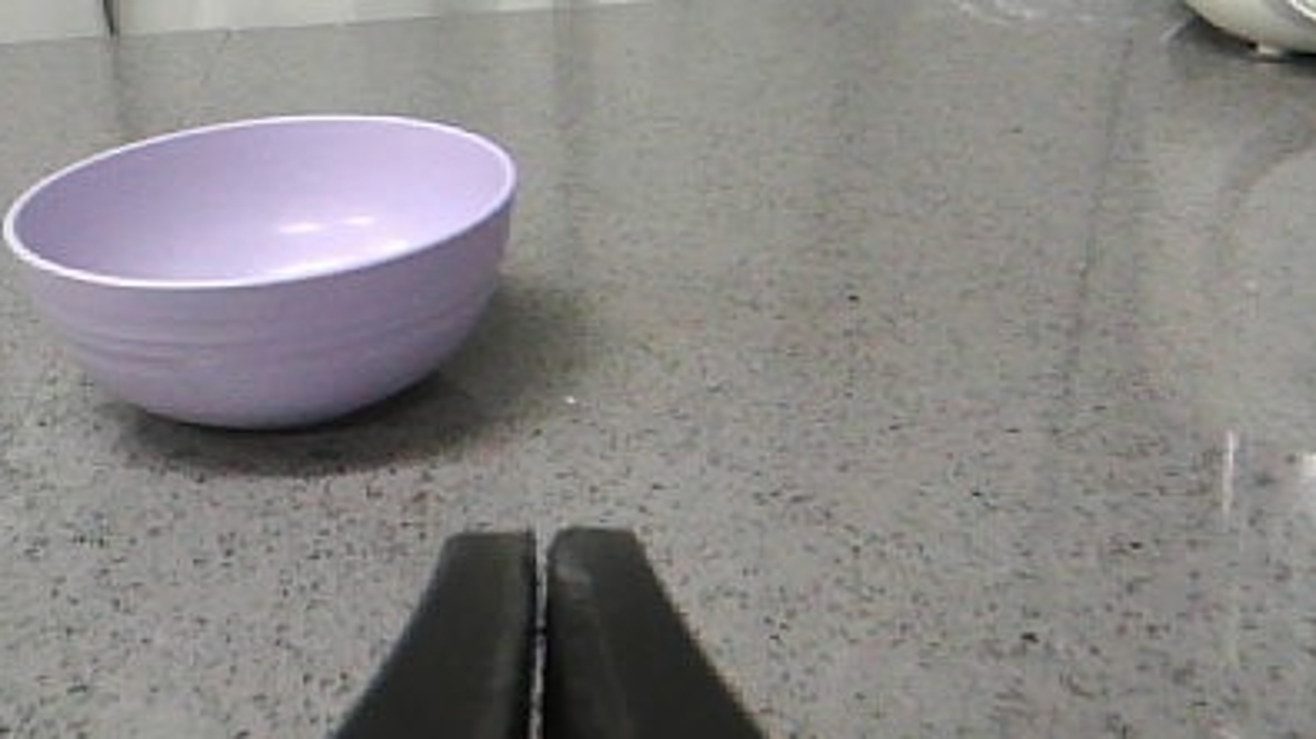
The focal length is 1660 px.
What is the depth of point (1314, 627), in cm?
33.4
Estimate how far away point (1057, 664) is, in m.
0.328
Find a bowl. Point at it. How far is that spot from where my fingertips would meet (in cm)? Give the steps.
Where the fingertips would meet: pixel (546, 660), depth ≈ 12.0 cm
Bowl: pixel (321, 224), depth ≈ 49.9 cm
Ahead = object depth - fingertip depth = 49.9 - 12.0 = 37.9 cm
Right of the fingertips ≈ -6.7 cm
Down from the fingertips ≈ -3.7 cm
Distance = sqrt(ahead^2 + right^2 + down^2) = sqrt(37.9^2 + (-6.7)^2 + (-3.7)^2) = 38.7 cm
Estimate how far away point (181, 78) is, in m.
0.793
